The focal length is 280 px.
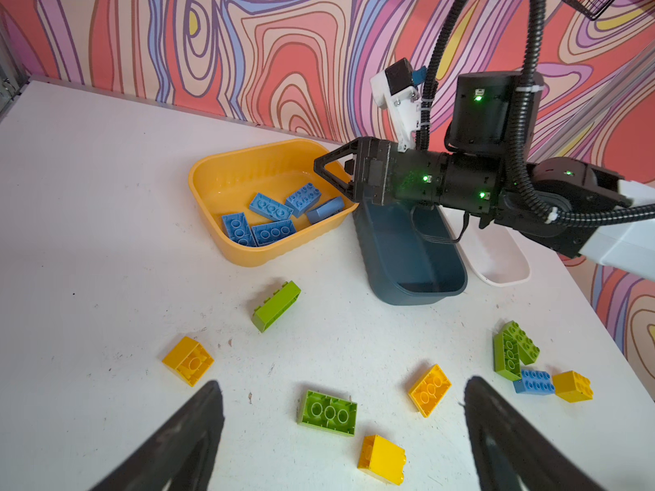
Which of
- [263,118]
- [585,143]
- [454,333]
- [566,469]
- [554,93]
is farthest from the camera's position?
[585,143]

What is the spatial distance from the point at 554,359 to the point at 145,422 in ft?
2.12

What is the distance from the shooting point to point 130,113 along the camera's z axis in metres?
0.48

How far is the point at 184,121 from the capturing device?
20.24 inches

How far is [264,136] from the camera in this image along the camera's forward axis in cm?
56.6

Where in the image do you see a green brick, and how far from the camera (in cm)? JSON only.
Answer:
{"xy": [328, 412], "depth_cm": 32.5}

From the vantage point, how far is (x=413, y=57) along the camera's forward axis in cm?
55.1

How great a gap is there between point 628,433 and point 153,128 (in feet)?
3.17

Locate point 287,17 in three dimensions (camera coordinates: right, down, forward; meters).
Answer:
(-0.068, -0.367, 0.471)

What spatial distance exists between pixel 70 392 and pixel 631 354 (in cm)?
101.5

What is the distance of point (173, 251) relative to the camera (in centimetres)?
38.0

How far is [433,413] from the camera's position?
1.231 feet

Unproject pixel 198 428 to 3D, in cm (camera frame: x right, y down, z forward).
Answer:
(-3.7, 4.9, 8.1)

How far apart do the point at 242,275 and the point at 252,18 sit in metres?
0.40

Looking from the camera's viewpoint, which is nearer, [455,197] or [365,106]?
[455,197]

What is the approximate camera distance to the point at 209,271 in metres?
0.38

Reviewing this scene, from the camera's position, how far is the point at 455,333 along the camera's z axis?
0.46 metres

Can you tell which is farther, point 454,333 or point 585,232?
point 454,333
